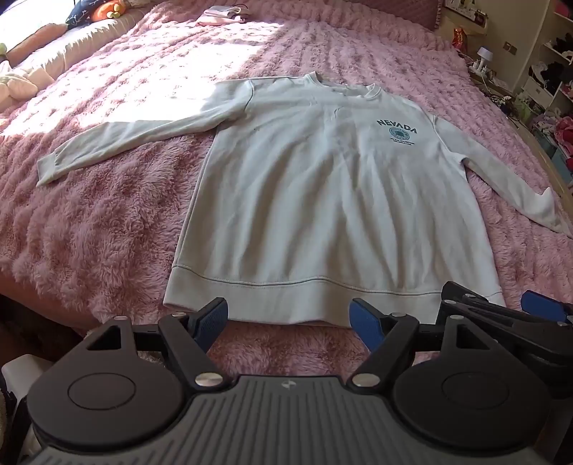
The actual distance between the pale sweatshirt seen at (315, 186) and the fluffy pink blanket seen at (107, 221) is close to 32 centimetres.
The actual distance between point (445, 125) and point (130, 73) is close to 92 centimetres.
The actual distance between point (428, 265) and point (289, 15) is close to 168 centimetres.
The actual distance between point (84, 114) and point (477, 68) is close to 196 centimetres.
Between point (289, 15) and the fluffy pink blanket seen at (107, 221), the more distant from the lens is point (289, 15).
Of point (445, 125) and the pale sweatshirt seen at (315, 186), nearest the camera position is the pale sweatshirt seen at (315, 186).
